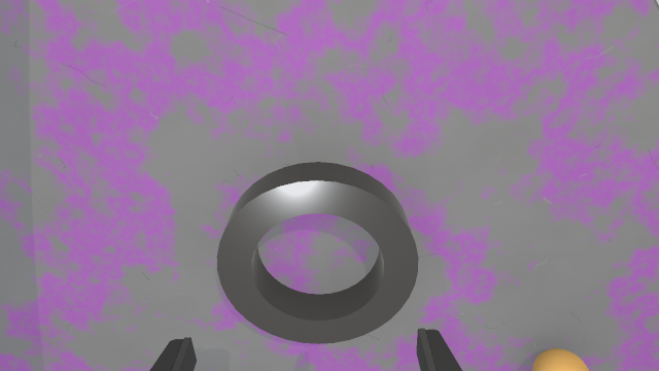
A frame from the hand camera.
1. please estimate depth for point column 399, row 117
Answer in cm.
23.0 centimeters
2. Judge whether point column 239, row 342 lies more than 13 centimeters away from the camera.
yep
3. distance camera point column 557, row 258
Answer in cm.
27.1 centimeters
